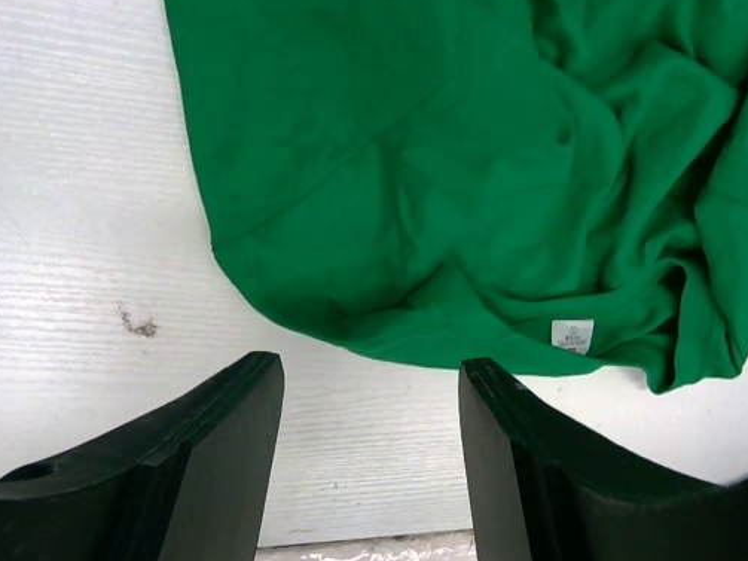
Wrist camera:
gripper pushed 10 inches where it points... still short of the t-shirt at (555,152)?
Nope.
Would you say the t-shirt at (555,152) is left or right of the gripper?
Easy: right.
